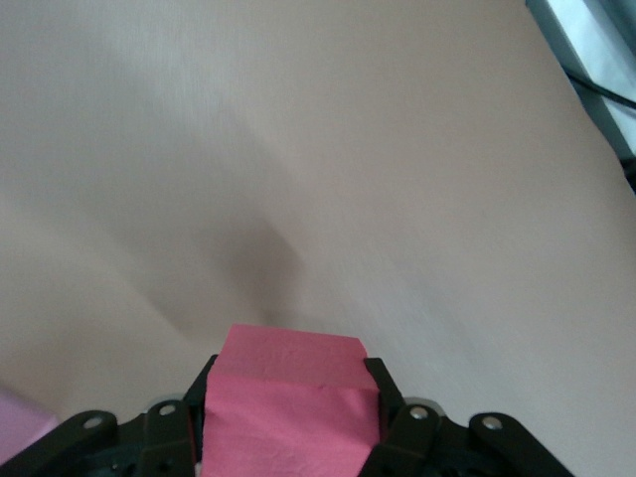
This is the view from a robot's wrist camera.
The image puts the spot at <16, 366> at a depth of 22 cm.
The range from the camera to the spot at <221, 398> is 12 cm.
The distance separating the spot at <221, 398> and the spot at <26, 344> is roughly 18 cm.
From the look of it, the spot at <318, 20> is 21 cm from the camera.
The spot at <269, 231> lies at roughly 23 cm from the camera.
Measured point to point, the spot at <238, 141> and the spot at <16, 366> are 18 cm apart.
